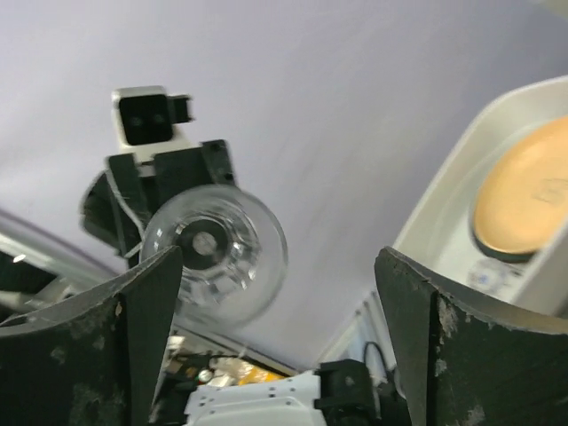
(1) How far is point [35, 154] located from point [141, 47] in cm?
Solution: 30.4 centimetres
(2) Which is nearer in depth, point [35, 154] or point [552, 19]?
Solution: point [552, 19]
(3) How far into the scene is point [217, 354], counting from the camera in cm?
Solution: 77.4 centimetres
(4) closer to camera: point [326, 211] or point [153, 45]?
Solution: point [153, 45]
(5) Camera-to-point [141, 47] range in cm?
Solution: 59.8 centimetres
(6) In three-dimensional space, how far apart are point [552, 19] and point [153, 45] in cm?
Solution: 67.5 centimetres
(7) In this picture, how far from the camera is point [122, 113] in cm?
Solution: 27.2 centimetres
